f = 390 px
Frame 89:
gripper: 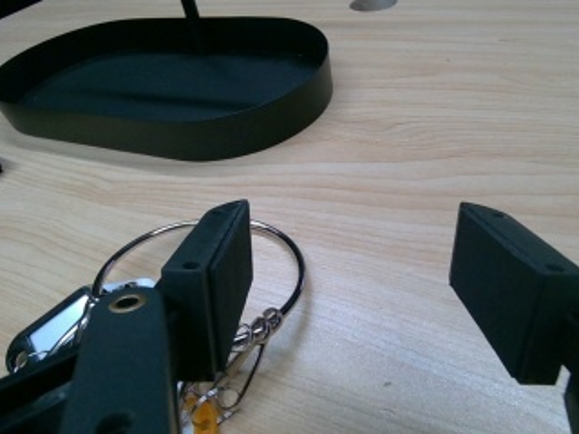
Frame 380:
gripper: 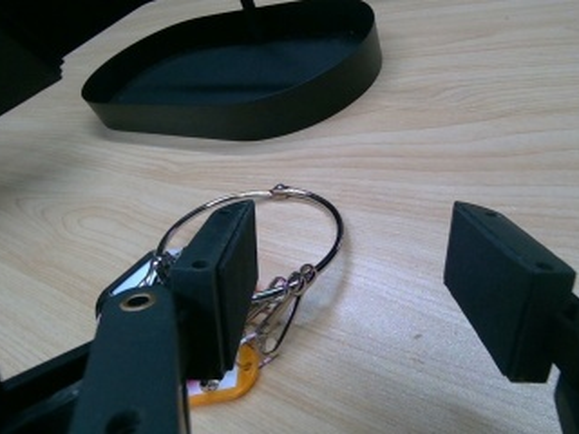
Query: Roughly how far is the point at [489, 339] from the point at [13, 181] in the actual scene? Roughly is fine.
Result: 0.40 meters
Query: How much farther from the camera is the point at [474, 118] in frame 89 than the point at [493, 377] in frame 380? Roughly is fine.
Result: 0.12 meters
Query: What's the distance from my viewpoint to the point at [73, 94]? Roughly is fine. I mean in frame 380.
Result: 0.47 meters
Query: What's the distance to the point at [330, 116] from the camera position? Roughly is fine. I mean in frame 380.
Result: 0.26 meters
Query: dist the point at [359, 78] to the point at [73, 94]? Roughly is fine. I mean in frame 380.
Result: 0.37 meters
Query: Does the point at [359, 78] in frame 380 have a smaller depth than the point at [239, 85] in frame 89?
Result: Yes
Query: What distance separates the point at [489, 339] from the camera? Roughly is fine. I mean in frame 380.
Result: 0.08 meters
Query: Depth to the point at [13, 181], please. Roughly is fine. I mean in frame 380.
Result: 0.36 meters
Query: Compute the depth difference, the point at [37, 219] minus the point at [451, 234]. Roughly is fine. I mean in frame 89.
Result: 0.06 meters
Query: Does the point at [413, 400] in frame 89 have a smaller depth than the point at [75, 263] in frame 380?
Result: Yes
